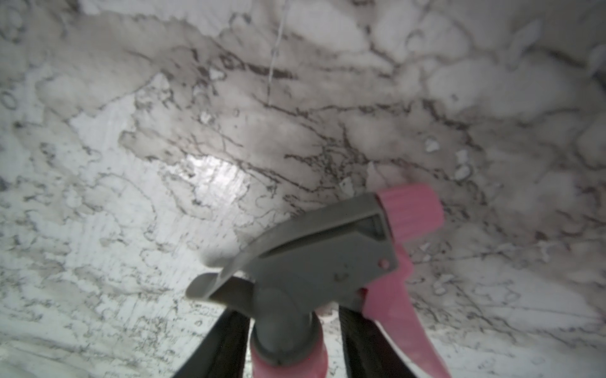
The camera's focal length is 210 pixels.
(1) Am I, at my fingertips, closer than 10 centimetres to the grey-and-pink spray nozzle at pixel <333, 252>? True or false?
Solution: true
